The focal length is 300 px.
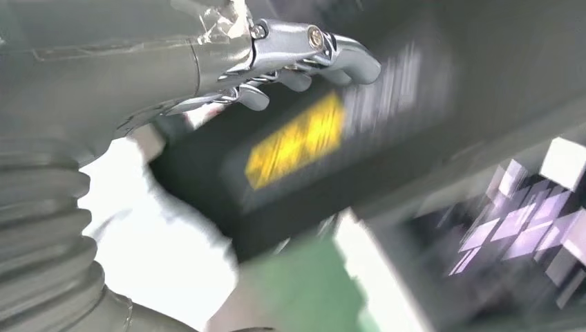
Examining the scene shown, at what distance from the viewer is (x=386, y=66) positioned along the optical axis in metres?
0.200

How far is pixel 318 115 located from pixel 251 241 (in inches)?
5.38

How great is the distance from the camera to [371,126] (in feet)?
0.704

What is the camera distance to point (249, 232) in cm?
28.0

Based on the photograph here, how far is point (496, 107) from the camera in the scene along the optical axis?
0.607 ft

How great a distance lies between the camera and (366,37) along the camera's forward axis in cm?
19.9

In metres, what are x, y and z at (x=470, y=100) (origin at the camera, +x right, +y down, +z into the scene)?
(0.113, -0.040, 0.189)

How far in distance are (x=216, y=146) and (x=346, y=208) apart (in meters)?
0.126

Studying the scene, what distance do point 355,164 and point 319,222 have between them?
0.198 feet

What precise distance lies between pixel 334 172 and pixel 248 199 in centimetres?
8.5

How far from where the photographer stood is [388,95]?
0.205 m

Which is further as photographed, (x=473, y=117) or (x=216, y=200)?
(x=216, y=200)

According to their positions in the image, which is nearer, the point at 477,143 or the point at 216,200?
the point at 477,143

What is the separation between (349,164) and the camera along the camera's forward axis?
229 mm

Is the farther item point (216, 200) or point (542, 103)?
point (216, 200)

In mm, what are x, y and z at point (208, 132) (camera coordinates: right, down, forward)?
(-76, -28, 267)

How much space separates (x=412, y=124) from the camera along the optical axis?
0.204 metres

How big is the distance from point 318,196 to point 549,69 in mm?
169

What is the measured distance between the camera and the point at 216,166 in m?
0.273

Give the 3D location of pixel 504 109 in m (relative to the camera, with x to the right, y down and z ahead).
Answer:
(0.131, -0.034, 0.184)

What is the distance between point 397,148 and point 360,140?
27 mm
